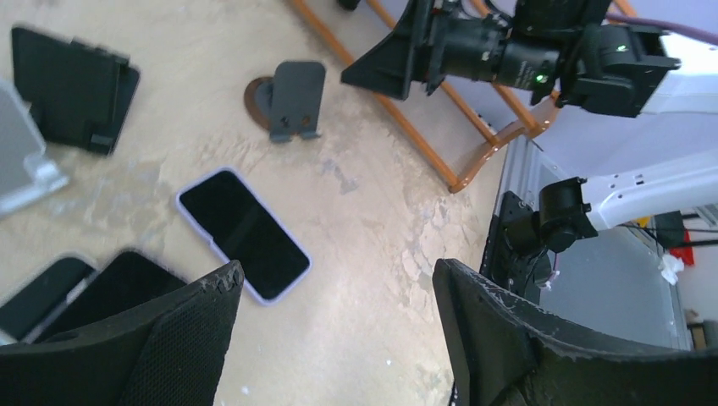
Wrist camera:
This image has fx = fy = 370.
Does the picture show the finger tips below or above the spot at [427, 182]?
below
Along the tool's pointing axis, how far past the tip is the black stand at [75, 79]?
around 19.7 cm
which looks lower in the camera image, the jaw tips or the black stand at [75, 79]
the jaw tips
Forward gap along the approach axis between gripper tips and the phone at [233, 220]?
around 16.8 cm
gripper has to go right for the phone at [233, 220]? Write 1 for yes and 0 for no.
0
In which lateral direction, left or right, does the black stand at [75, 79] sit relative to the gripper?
left
